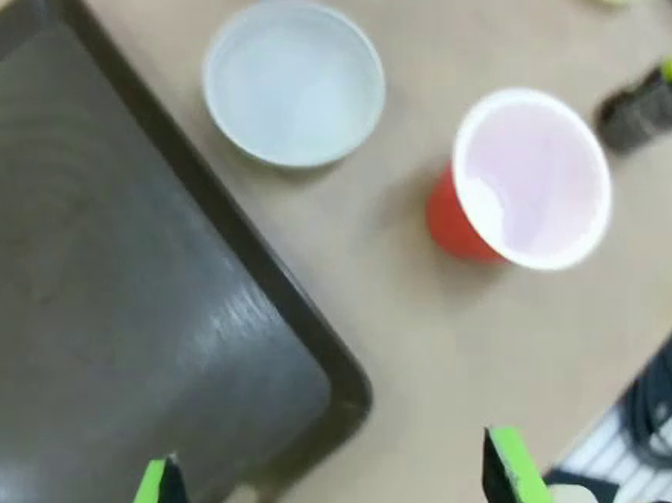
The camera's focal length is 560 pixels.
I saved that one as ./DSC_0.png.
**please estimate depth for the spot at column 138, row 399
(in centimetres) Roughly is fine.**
34

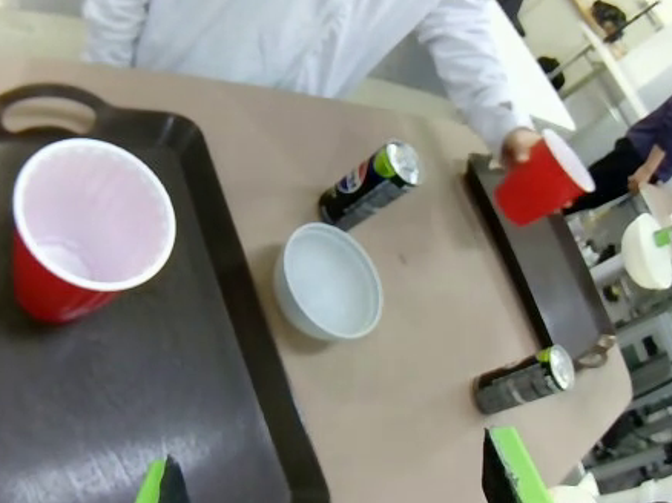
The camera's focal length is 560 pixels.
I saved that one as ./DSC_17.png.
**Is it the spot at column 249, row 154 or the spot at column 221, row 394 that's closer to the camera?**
spot at column 221, row 394

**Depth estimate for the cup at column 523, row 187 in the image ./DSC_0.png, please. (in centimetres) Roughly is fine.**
35

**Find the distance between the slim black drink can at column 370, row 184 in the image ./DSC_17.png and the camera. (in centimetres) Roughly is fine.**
55

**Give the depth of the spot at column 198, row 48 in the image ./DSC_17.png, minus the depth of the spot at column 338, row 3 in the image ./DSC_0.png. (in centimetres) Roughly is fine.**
23

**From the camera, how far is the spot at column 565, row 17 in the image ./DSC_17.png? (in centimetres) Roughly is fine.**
384

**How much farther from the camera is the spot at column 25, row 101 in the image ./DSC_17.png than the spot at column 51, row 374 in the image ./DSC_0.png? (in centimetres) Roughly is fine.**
7

